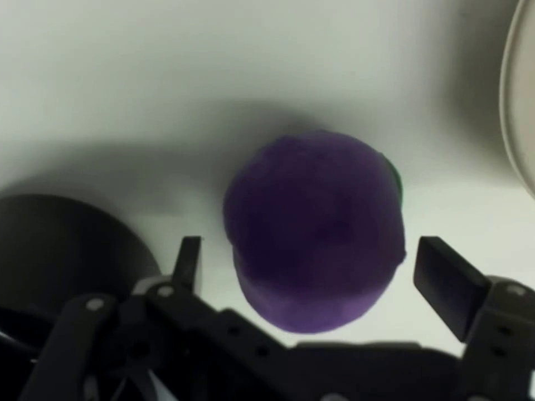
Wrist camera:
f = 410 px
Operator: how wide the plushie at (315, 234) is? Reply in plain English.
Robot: Best guess: 0.060m.
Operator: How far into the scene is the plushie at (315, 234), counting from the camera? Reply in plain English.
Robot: It's roughly 0.133m from the lens.
